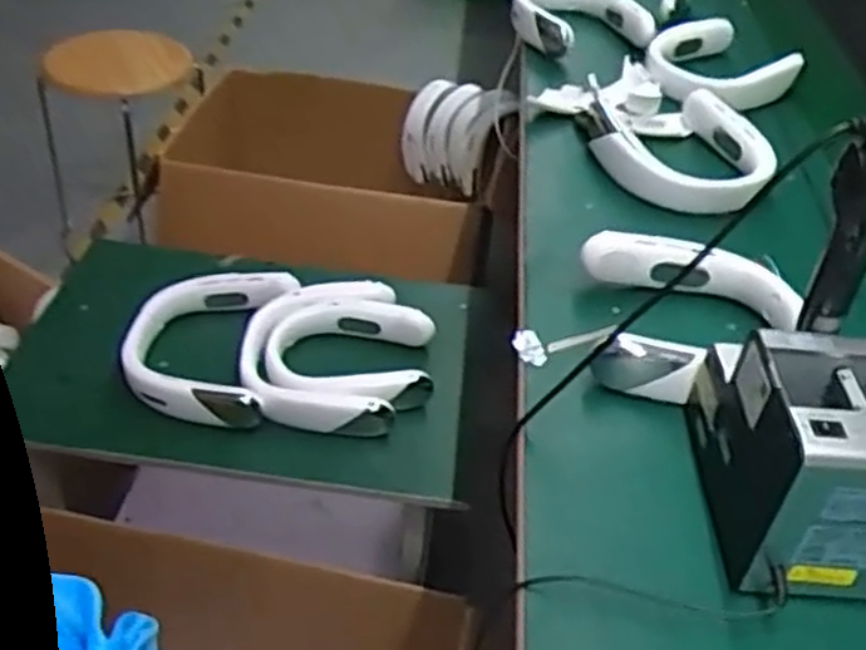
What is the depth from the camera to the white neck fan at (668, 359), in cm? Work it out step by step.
Opposite edges: (594, 278), (784, 280)
Physical size across the view ≈ 18.7 cm
Size in the image = sqrt((784 - 594)^2 + (280 - 278)^2) = 190 px
Focal length ≈ 900 px
Depth = focal length * physical size / size in the image = 900 * 18.7 / 190 = 88.6 cm
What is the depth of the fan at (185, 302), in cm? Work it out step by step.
Opposite edges: (128, 386), (297, 280)
Physical size across the view ≈ 25.4 cm
Size in the image = sqrt((297 - 128)^2 + (386 - 280)^2) = 199 px
Depth = focal length * physical size / size in the image = 900 * 25.4 / 199 = 114.9 cm
